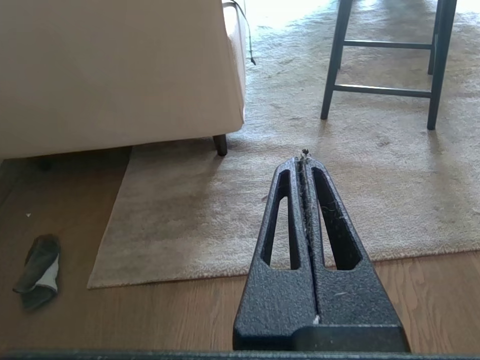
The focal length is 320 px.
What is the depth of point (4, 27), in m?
0.705
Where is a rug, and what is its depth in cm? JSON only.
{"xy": [402, 200], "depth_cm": 92.1}
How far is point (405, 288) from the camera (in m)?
0.756
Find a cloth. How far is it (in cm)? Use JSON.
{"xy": [39, 270], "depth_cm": 84.6}
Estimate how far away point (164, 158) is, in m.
1.128
